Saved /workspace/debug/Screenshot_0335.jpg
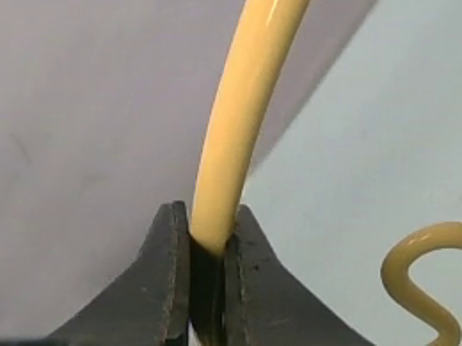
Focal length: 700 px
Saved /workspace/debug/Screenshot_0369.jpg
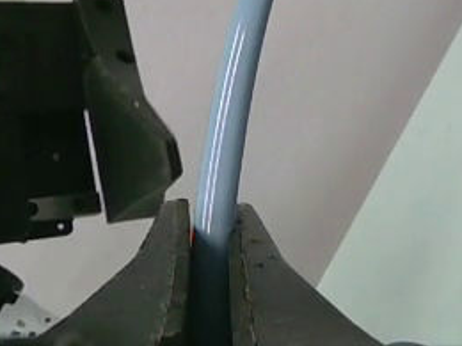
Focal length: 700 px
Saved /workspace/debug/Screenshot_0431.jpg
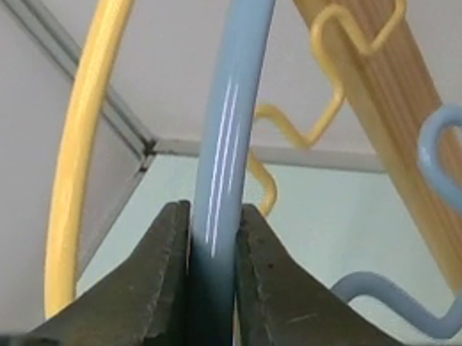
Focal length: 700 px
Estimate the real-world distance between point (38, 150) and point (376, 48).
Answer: Approx. 26.2 inches.
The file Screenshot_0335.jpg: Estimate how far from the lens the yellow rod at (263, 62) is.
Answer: Approx. 3.9 inches.
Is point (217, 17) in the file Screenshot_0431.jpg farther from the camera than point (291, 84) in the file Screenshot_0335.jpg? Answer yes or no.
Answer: No.
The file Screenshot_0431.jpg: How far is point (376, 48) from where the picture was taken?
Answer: Approx. 10.7 inches.
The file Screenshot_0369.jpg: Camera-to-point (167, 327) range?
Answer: Approx. 3.2 inches.
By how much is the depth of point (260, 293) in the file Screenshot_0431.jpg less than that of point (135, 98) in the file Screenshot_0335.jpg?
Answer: 26.1 inches.
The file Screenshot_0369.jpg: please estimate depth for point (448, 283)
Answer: Approx. 25.4 inches.
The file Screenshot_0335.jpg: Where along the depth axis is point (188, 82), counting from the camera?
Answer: Approx. 30.7 inches.
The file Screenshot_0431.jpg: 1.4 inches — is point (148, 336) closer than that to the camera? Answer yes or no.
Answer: No.
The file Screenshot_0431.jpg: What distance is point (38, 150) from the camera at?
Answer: Approx. 34.1 inches.
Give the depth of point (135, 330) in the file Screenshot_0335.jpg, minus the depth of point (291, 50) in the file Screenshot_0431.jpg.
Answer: -23.6 inches.
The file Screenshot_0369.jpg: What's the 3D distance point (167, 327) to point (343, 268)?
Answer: Approx. 31.0 inches.
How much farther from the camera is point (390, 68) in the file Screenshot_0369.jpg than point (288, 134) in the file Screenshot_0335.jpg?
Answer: 6.6 inches.
